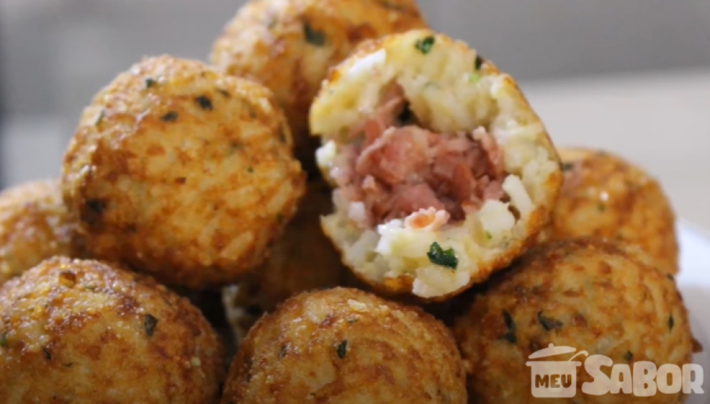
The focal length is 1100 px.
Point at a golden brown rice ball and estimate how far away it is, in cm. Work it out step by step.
Location: (345, 354)
Endpoints: (237, 354), (459, 354)
Apparent size = 459 - 237 = 222 px
True size: about 3.6 cm
Distance from the camera = focal length * true size / apparent size = 1100 * 3.6 / 222 = 17.8 cm
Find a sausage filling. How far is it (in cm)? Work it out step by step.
Location: (414, 167)
Endpoints: (332, 166), (502, 169)
Apparent size = sqrt((502 - 332)^2 + (169 - 166)^2) = 170 px
True size: about 3.2 cm
Distance from the camera = focal length * true size / apparent size = 1100 * 3.2 / 170 = 20.7 cm
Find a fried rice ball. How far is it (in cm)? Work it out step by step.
Location: (432, 164)
Endpoints: (384, 38), (474, 283)
Apparent size = sqrt((474 - 384)^2 + (283 - 38)^2) = 261 px
True size: about 4.8 cm
Distance from the camera = focal length * true size / apparent size = 1100 * 4.8 / 261 = 20.2 cm
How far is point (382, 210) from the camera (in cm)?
20.2
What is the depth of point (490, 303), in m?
0.195
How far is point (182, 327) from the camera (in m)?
0.190
